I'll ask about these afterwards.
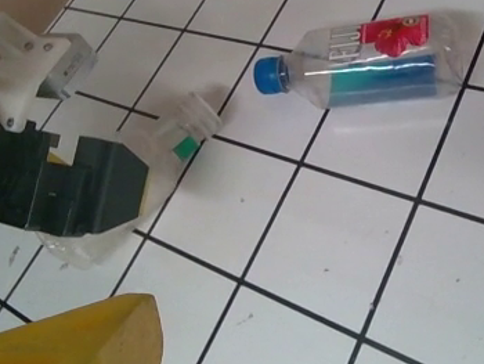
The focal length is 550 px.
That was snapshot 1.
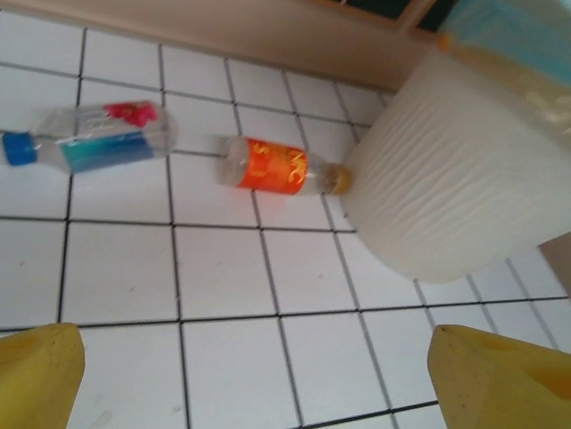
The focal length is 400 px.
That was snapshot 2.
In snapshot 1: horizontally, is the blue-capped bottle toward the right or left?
right
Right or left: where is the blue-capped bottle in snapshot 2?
left
